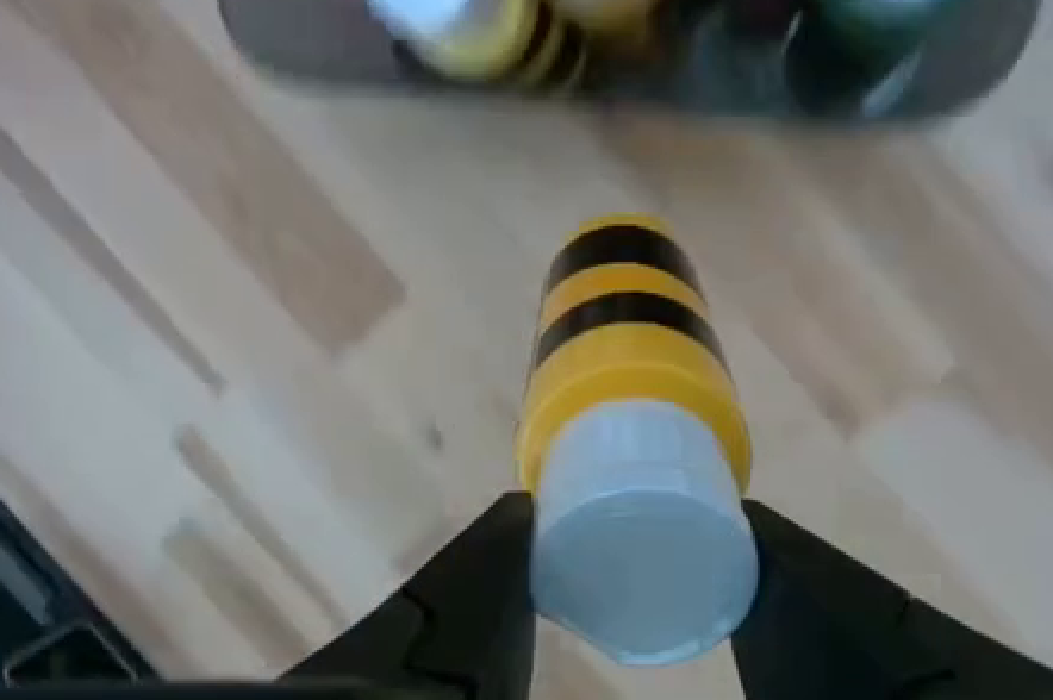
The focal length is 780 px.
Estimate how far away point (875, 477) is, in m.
0.272
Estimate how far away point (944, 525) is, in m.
0.271
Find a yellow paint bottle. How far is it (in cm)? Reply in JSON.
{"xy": [472, 15], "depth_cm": 17.2}
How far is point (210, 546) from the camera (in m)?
0.346
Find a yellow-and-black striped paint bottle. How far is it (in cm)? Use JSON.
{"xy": [632, 432], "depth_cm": 9.4}
